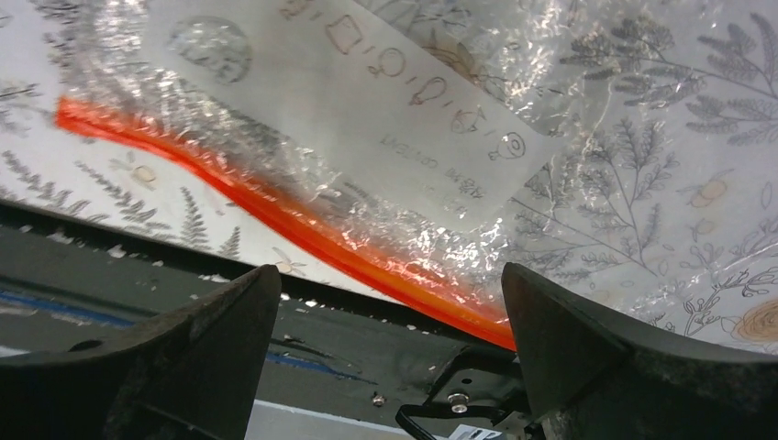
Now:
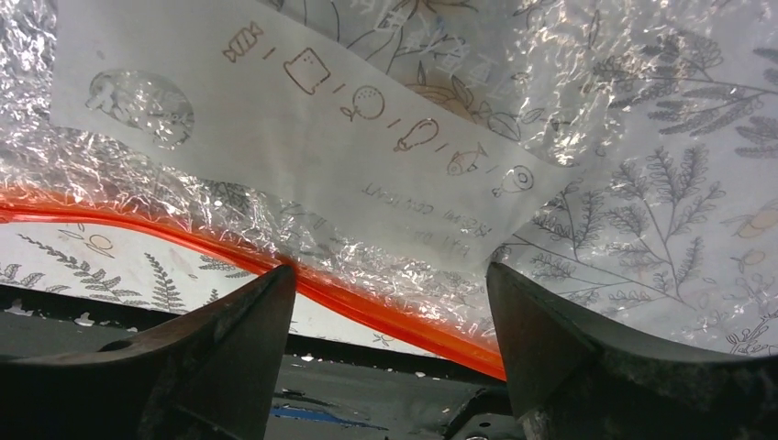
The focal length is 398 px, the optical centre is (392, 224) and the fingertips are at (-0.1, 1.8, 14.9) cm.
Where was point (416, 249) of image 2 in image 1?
[419, 203]
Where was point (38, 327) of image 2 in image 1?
[73, 255]
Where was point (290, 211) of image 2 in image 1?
[313, 159]
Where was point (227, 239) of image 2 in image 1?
[254, 181]
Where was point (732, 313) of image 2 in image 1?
[689, 283]
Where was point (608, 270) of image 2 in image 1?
[581, 231]
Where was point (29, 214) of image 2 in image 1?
[107, 133]
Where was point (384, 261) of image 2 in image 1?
[390, 212]
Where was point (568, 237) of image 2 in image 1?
[547, 196]
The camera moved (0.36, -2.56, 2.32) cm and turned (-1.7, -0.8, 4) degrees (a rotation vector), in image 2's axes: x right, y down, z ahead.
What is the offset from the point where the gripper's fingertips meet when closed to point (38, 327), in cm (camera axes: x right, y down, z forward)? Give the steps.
Match in image 1: (73, 255)
Lens distortion: small
Corrected for the turn = (73, 255) rotated by (1.7, 0.8, -4) degrees = (85, 265)
Disparity in y = 265 - 327 = -62 px
Pixels from centre = 265 - 224 = 41 px
Depth = (focal length * move down - pixels from centre * move ahead) / disparity = (398 * (-2.56) - 41 * 2.32) / (-62) = (-1018.88 - 95.12) / (-62) = -1114 / (-62) = 18.0 cm
Right of the camera ≈ -16.3 cm
Down from the camera ≈ 4.8 cm
Offset = (right, down, depth) - fingertips = (-16.3, 4.8, 18.0) - (-0.1, 1.8, 14.9) = (-16.2, 3.0, 3.1) cm
Between the fingers? no
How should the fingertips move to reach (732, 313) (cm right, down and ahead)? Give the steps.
Match in image 1: (689, 283)
Lens distortion: small
Corrected for the turn = (689, 283) rotated by (1.7, 0.8, -4) degrees = (700, 250)
Disparity in y = 250 - 313 = -63 px
Pixels from centre = 250 - 224 = 26 px
Depth = (focal length * move down - pixels from centre * move ahead) / disparity = (398 * (-2.56) - 26 * 2.32) / (-63) = (-1018.88 - 60.32) / (-63) = -1079.2 / (-63) = 17.1 cm
Right of the camera ≈ 14.8 cm
Down from the camera ≈ 3.9 cm
Offset = (right, down, depth) - fingertips = (14.8, 3.9, 17.1) - (-0.1, 1.8, 14.9) = (14.9, 2.1, 2.2) cm
Between the fingers? no
